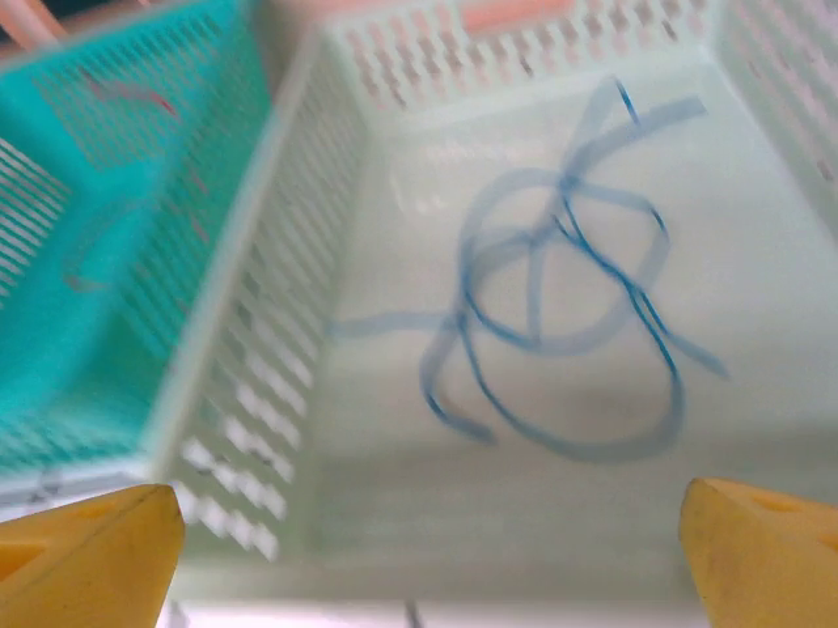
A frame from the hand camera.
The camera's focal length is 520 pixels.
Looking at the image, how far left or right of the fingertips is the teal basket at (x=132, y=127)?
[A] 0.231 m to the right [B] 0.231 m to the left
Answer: B
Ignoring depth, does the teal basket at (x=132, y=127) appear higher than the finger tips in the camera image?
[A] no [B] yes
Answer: B
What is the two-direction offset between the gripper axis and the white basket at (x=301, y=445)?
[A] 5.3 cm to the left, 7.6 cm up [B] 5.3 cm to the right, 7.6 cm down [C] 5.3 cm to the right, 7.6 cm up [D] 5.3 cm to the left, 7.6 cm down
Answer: D
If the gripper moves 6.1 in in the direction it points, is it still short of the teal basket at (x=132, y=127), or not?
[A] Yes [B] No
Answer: A
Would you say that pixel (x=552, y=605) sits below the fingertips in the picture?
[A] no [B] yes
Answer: B
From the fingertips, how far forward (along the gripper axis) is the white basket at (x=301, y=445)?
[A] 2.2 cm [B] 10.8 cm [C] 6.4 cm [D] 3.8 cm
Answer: B
